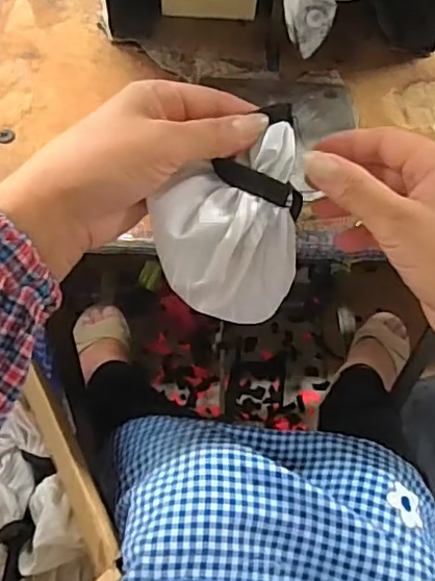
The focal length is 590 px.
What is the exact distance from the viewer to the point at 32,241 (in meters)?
0.27

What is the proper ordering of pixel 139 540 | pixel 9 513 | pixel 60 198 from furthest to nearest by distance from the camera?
pixel 9 513, pixel 139 540, pixel 60 198

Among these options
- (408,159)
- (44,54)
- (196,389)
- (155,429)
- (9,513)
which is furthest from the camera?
(196,389)

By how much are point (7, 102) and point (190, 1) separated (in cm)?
18.7

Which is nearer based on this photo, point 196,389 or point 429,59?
point 429,59

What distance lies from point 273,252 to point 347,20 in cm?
33.4

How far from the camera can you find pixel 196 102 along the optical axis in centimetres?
31.1

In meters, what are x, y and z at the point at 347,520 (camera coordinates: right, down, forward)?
(0.097, 0.170, 0.455)

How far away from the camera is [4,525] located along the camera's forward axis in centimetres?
64.9

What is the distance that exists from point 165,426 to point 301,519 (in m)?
0.15

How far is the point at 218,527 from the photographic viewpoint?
450mm

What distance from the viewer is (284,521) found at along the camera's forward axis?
0.46 m

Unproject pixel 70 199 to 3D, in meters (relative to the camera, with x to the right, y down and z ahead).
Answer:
(-0.068, -0.043, 0.272)

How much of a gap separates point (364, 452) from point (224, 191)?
306mm

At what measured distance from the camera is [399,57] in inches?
20.67

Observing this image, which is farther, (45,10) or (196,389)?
(196,389)

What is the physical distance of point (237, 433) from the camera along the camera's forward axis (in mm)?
504

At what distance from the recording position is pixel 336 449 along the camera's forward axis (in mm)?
518

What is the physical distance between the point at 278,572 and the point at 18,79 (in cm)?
43.6

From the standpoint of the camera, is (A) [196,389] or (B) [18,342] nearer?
(B) [18,342]

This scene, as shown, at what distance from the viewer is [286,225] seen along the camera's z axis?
0.34 m

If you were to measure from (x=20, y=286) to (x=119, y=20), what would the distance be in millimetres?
325

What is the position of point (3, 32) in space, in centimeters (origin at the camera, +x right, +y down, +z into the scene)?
(-18.8, -22.7, 50.5)
